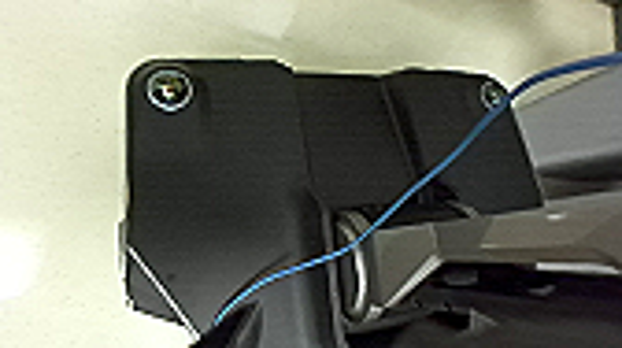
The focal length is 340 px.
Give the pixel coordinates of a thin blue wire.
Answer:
[409, 190]

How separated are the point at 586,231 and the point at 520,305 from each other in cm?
6.9

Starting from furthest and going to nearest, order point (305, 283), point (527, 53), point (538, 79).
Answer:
point (527, 53), point (305, 283), point (538, 79)

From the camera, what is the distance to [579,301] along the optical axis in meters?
0.20

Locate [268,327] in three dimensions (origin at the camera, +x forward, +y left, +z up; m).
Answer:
(0.375, 0.047, -0.172)

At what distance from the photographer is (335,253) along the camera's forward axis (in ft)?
1.17

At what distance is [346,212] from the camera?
15.15 inches

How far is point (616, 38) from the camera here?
116.2 centimetres

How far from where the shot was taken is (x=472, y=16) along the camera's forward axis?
1.02 m

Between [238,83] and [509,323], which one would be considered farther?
[238,83]

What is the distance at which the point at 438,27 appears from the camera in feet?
3.21

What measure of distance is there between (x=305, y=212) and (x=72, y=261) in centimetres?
46.9

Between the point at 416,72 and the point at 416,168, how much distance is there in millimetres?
170

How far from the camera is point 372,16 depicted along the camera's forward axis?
91.7 centimetres

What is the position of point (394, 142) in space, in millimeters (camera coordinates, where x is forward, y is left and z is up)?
(552, -137, 51)

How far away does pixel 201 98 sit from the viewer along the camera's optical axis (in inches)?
17.44

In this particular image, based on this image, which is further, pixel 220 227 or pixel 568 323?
pixel 220 227

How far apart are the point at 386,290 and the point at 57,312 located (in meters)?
0.58
